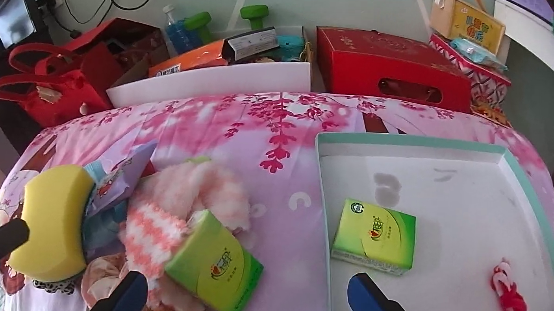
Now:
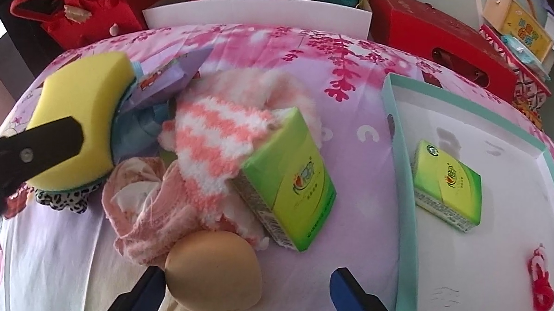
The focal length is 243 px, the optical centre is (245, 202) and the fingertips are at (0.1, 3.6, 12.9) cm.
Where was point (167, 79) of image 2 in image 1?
[115, 191]
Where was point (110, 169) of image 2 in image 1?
[83, 268]
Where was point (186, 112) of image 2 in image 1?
[132, 219]
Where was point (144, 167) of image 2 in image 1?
[108, 265]
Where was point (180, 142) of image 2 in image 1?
[128, 248]
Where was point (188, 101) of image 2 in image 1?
[134, 206]
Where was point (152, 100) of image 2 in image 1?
[109, 206]
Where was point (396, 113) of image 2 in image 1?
[320, 180]
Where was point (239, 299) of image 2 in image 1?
out of view
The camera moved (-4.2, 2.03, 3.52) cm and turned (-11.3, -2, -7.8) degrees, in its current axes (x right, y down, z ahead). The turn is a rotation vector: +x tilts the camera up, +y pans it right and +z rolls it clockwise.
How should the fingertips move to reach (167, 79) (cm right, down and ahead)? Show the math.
Match in image 1: (115, 191)
Lens distortion: too large to triangulate
Depth by eye ~ 12.9 cm
Right of the camera ~ -4.8 cm
Down from the camera ~ -7.5 cm
From the fingertips = (right, down, depth) - fingertips = (-4.8, -7.5, 12.9) - (0.1, 3.6, 12.9) = (-4.9, -11.1, 0.0) cm
Would closing now pinch that exact spot? no
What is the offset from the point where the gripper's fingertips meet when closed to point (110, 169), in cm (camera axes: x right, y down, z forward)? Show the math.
Match in image 1: (83, 268)
Lens distortion: too large to triangulate
Depth by eye ~ 11.7 cm
Right of the camera ~ -7.4 cm
Down from the camera ~ -1.8 cm
From the fingertips = (right, down, depth) - fingertips = (-7.4, -1.8, 11.7) - (0.1, 3.6, 12.9) = (-7.5, -5.4, -1.2) cm
Would closing now pinch that exact spot? no
